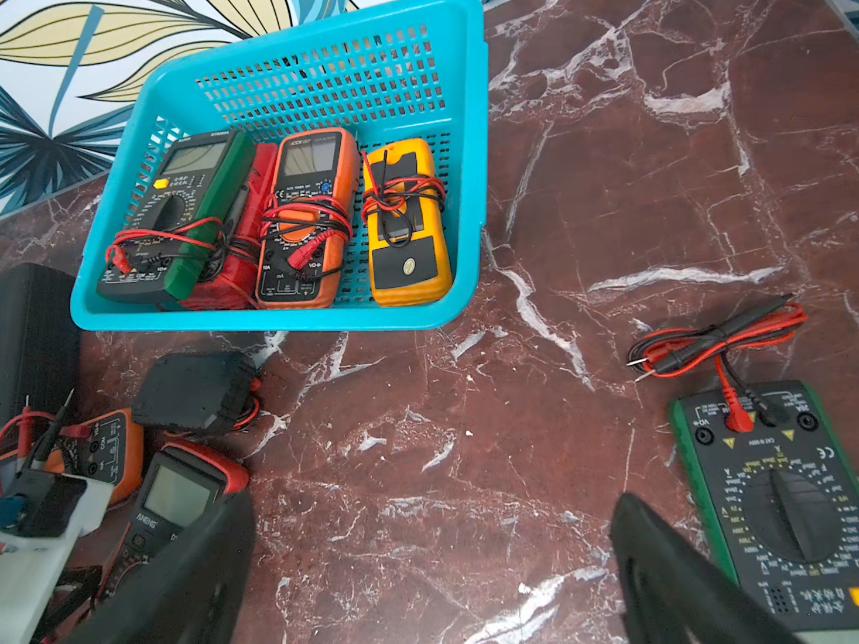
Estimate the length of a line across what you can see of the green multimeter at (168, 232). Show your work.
True size: about 16.7 cm
Opposite edges: (136, 302), (215, 131)
Apparent size = sqrt((215 - 136)^2 + (302 - 131)^2) = 188 px
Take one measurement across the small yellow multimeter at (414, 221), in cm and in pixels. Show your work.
True size: about 6.6 cm
Opposite edges: (367, 225), (441, 219)
Apparent size = sqrt((441 - 367)^2 + (225 - 219)^2) = 74 px
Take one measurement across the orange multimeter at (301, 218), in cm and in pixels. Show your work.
True size: about 8.4 cm
Opposite edges: (263, 215), (350, 222)
Apparent size = sqrt((350 - 263)^2 + (222 - 215)^2) = 87 px
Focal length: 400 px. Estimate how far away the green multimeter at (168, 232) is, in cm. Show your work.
Distance = focal length * true size / apparent size = 400 * 16.7 / 188 = 35.5 cm
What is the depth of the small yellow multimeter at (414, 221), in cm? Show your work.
Distance = focal length * true size / apparent size = 400 * 6.6 / 74 = 35.7 cm
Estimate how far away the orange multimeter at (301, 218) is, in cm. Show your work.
Distance = focal length * true size / apparent size = 400 * 8.4 / 87 = 38.6 cm
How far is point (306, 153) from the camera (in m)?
0.39
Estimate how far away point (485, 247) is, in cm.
35.9
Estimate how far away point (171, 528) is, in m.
0.33
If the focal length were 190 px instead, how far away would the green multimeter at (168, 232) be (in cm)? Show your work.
Distance = focal length * true size / apparent size = 190 * 16.7 / 188 = 16.9 cm
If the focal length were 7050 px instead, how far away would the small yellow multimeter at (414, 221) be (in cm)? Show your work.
Distance = focal length * true size / apparent size = 7050 * 6.6 / 74 = 628.8 cm
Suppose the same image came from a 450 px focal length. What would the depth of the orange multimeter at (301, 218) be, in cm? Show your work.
Distance = focal length * true size / apparent size = 450 * 8.4 / 87 = 43.4 cm
